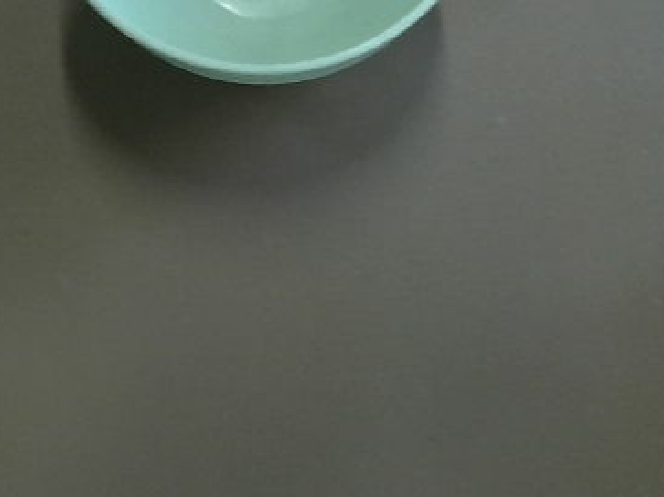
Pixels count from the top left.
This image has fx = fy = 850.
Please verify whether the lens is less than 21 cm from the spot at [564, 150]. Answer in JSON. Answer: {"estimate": false}
